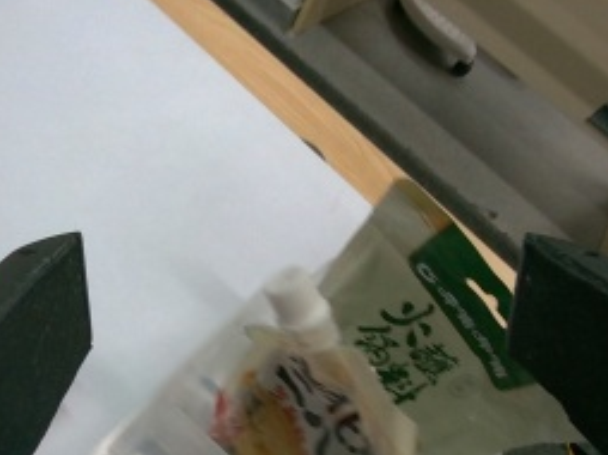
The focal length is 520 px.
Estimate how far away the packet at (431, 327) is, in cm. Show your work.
Physical span: about 12.8 cm
Edges: (373, 214), (495, 451)
Span in pixels = sqrt((495 - 373)^2 + (451 - 214)^2) = 267 px
Depth = focal length * physical span / span in pixels = 520 * 12.8 / 267 = 24.9 cm
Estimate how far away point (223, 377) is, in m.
0.321
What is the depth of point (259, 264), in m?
0.375
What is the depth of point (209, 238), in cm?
37.3
